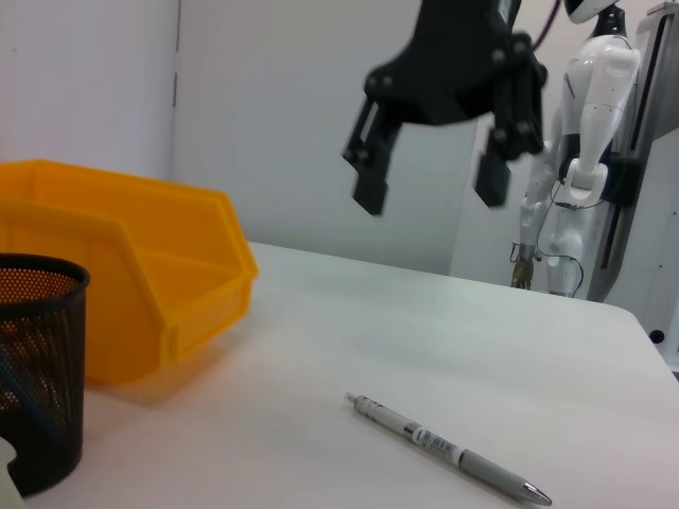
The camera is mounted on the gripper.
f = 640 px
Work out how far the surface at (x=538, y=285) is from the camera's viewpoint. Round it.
220 cm.
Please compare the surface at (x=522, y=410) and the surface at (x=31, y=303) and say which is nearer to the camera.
The surface at (x=31, y=303).
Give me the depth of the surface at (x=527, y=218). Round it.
229 cm.
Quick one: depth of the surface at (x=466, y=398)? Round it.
48 cm.
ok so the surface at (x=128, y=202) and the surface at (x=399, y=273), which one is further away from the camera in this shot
The surface at (x=399, y=273).
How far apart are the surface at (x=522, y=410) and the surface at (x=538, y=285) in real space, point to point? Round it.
181 cm.
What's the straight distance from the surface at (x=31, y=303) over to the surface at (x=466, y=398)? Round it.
31 cm.
